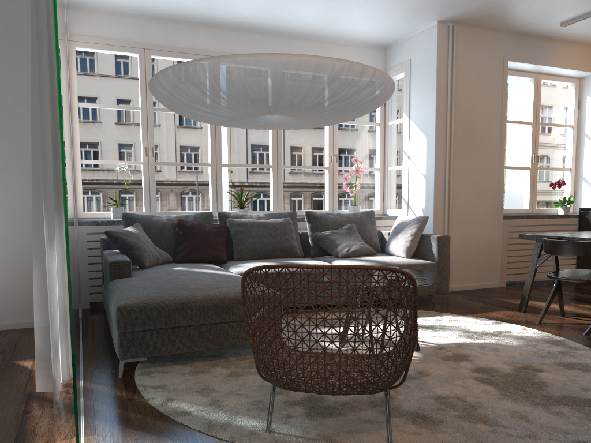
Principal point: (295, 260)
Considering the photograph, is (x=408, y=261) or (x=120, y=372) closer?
(x=120, y=372)

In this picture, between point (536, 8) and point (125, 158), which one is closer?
point (536, 8)

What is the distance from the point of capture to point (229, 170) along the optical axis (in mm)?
55357

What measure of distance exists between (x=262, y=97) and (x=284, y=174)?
174ft

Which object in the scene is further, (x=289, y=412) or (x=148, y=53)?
(x=148, y=53)

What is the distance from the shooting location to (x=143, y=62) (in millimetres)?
5004

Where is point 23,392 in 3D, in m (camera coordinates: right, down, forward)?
(-1.37, 0.67, 2.57)

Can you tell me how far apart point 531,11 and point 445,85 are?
3.29 feet

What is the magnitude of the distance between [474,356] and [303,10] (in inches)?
142

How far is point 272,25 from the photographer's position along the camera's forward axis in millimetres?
5254

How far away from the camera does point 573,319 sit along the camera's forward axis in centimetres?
413

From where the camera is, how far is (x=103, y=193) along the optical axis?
2269 inches

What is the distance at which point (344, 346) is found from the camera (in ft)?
10.9

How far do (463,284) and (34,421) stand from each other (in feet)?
14.9

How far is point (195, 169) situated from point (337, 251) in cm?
5498

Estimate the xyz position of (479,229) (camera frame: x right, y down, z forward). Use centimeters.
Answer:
(203, -33, 563)

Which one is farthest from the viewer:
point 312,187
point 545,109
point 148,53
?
point 312,187

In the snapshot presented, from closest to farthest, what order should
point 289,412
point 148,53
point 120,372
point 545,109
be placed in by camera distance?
point 289,412, point 120,372, point 148,53, point 545,109

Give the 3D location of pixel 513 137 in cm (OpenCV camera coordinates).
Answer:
(920, -517, 2156)

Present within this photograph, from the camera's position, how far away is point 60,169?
2.48 m

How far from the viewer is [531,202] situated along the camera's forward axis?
6.20 metres

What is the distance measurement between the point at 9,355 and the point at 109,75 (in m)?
60.1

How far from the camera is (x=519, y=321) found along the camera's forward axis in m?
4.10
